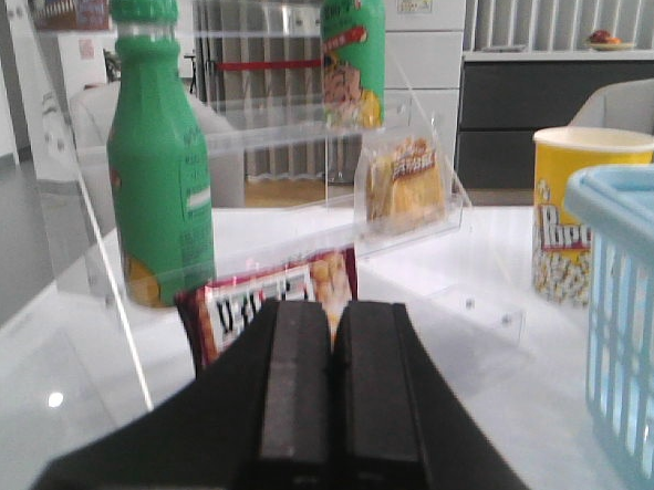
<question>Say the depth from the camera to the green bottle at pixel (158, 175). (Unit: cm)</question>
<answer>35.5 cm</answer>
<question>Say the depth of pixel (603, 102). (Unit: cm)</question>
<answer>158.3 cm</answer>
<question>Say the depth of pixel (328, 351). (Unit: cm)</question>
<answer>10.0 cm</answer>
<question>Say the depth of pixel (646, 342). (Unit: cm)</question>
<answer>32.1 cm</answer>
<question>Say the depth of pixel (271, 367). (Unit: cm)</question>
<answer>9.1 cm</answer>
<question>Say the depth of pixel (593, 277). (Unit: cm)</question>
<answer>38.5 cm</answer>
